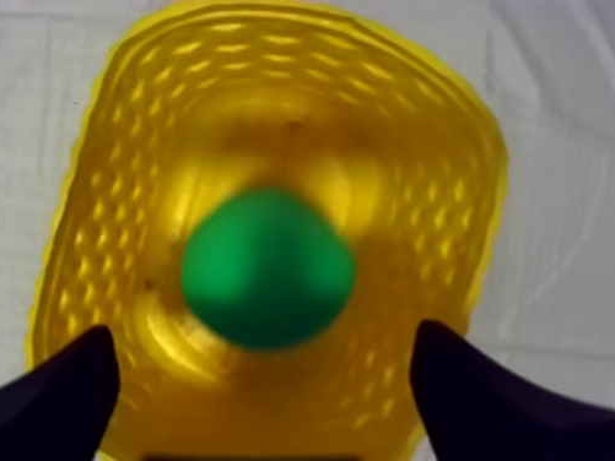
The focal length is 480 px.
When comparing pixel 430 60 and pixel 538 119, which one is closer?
pixel 430 60

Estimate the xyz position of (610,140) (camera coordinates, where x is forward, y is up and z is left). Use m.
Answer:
(0.304, 0.068, -0.230)

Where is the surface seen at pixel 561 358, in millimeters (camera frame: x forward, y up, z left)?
(305, -93, -187)

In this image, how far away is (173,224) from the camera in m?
0.27

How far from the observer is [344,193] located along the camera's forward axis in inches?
11.06

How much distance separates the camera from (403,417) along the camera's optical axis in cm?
20.3

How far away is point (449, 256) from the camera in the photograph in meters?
0.22

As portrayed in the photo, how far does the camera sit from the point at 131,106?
20.0cm

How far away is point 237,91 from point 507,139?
0.581 ft

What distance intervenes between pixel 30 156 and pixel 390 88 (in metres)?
0.22

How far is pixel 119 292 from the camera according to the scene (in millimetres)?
231

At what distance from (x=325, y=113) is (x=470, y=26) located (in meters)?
0.12

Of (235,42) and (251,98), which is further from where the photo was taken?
(251,98)

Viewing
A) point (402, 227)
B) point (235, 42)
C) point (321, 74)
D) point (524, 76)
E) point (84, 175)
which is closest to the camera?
point (84, 175)

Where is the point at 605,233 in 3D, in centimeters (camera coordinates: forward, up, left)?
(30.6, -0.2, -22.3)

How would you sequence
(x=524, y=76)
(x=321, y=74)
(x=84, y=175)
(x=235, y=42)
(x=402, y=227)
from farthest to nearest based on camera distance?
(x=524, y=76)
(x=402, y=227)
(x=321, y=74)
(x=235, y=42)
(x=84, y=175)

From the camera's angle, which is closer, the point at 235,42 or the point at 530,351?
the point at 235,42

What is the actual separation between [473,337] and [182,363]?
18.4 centimetres

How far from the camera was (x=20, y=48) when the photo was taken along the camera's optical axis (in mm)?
257

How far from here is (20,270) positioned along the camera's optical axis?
0.26 meters

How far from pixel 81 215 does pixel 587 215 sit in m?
0.32

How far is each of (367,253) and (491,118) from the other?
113mm

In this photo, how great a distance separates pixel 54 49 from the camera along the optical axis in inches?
10.26
